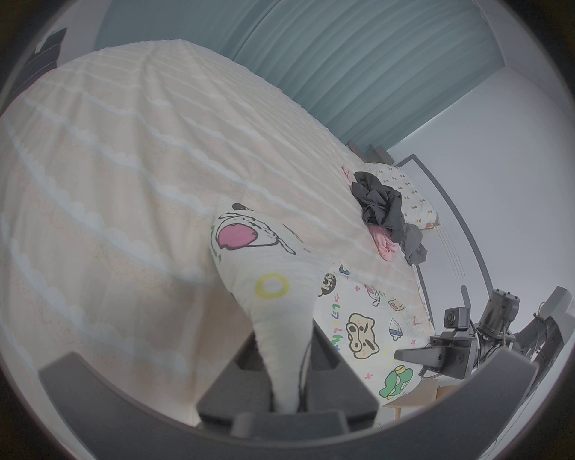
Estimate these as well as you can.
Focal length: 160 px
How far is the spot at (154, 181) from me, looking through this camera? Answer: Its depth is about 13.5 cm.
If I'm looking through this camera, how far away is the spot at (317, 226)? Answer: 29.3 cm.
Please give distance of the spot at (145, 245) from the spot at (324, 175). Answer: My estimate is 46.1 cm.
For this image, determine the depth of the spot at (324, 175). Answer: Somewhere near 45.6 cm.
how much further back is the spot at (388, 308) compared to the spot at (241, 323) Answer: About 3.1 cm.
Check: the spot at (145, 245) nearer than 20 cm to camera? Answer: yes
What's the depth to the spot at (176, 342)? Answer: 9.2 cm from the camera.
